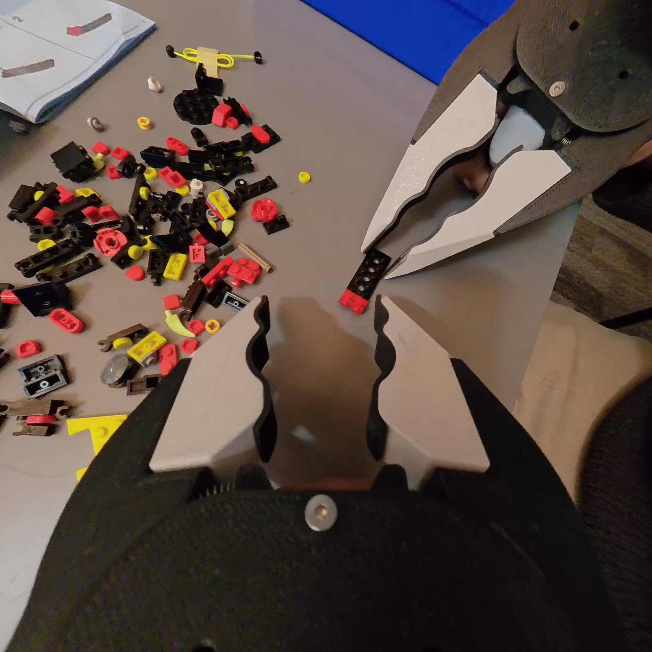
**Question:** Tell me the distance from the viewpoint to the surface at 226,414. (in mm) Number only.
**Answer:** 73

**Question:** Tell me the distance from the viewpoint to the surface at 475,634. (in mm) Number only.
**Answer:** 38

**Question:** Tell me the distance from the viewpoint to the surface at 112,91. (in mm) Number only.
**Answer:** 197

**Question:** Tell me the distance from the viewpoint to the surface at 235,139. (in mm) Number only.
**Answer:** 202

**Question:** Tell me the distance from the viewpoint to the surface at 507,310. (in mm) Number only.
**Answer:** 194

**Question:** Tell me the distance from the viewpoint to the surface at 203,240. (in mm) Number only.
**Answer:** 169

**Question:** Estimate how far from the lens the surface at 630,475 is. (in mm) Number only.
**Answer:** 200

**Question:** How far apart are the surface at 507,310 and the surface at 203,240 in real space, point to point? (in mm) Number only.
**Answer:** 210

